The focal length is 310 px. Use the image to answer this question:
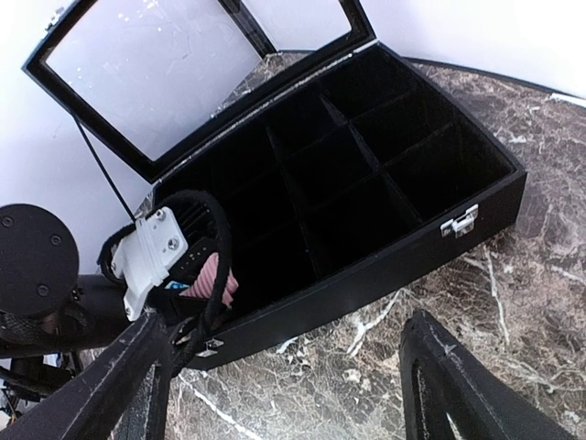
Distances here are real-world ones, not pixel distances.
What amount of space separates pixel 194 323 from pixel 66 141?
0.461 metres

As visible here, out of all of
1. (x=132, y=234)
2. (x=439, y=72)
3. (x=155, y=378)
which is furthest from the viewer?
(x=439, y=72)

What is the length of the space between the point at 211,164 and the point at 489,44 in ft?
1.282

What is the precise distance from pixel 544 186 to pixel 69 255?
0.362 m

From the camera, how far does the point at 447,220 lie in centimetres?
18.9

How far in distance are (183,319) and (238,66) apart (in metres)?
0.541

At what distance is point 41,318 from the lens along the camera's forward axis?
0.353 ft

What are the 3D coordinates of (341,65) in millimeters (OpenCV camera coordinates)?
(67, -182, 334)

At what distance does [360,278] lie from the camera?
0.220 meters

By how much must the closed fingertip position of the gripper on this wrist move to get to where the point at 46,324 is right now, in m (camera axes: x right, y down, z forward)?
(-0.123, 0.023, 0.043)

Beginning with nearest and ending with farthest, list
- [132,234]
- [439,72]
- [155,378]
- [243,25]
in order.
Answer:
1. [155,378]
2. [132,234]
3. [439,72]
4. [243,25]

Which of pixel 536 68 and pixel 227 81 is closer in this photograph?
pixel 536 68

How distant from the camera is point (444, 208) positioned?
0.881 ft

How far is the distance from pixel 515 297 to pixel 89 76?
0.533 metres

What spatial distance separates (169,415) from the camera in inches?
12.10

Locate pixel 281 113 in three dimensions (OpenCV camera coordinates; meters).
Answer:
(-0.003, -0.129, 0.362)

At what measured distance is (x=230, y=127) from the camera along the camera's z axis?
38.1cm

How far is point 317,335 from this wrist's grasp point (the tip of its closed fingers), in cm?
21.2

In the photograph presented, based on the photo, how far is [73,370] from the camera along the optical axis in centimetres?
42.1

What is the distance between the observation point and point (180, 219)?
0.194 metres

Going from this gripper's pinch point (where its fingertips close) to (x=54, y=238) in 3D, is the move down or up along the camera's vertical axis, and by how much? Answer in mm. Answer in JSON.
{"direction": "up", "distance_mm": 21}

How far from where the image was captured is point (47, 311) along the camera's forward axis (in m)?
0.105

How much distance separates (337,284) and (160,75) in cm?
44.4

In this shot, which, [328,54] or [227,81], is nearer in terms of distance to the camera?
[328,54]

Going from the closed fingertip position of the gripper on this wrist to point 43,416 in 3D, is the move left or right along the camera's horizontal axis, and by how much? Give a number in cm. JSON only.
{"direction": "left", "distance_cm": 4.3}

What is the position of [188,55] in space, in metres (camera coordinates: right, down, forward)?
(-0.170, -0.293, 0.488)

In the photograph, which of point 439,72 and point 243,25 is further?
point 243,25
